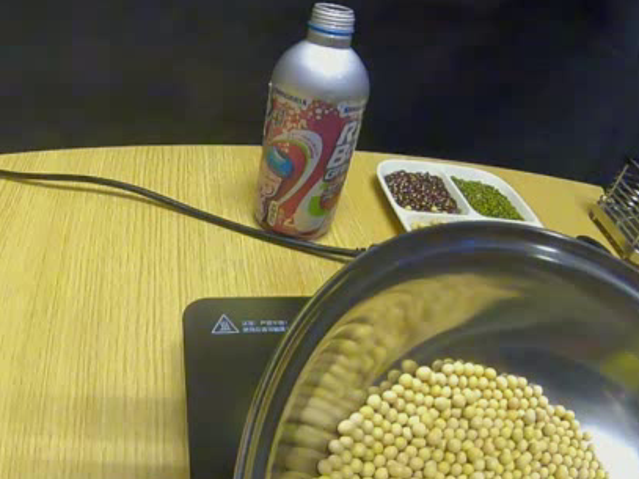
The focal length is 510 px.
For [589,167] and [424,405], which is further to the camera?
[589,167]

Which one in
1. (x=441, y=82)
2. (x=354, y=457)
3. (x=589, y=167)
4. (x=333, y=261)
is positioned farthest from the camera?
(x=589, y=167)

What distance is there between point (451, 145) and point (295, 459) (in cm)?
51.3

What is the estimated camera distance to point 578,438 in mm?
228

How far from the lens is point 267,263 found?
344 millimetres

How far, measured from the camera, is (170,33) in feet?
1.408

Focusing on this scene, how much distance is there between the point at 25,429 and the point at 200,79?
1.296 feet

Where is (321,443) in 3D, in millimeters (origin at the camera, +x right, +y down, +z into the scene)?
(4, 94, 191)

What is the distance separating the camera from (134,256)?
326 millimetres

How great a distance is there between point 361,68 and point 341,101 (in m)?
0.034

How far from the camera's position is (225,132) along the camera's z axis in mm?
512

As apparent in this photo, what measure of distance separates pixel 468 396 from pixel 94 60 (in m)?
0.441

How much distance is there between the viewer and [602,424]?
23.5cm

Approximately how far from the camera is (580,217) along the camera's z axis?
49.3cm

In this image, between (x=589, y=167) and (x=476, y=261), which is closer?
(x=476, y=261)

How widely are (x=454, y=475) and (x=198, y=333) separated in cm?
14.4

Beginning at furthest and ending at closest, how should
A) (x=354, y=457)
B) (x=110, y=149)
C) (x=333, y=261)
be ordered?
1. (x=110, y=149)
2. (x=333, y=261)
3. (x=354, y=457)

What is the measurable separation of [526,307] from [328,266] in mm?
154

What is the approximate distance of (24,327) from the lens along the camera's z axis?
0.260 m

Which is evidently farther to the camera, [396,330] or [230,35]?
[230,35]

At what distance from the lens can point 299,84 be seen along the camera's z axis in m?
0.283

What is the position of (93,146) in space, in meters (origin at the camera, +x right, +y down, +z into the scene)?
(-0.224, -0.118, 0.477)

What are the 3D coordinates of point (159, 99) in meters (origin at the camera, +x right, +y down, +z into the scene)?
(-0.149, -0.165, 0.471)
